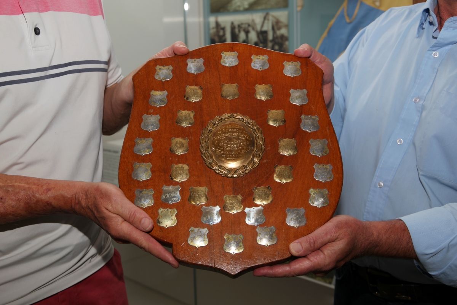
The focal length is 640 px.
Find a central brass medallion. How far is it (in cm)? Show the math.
Location: (232, 145)
Opposite edges: (200, 147), (264, 142)
Size in the image = sqrt((264 - 200)^2 + (147 - 142)^2) = 64 px
True size: about 10.8 cm
Distance from the camera = focal length * true size / size in the image = 640 * 10.8 / 64 = 108.0 cm
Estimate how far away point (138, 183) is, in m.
1.058
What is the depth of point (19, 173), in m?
1.097
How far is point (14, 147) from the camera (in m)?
1.084
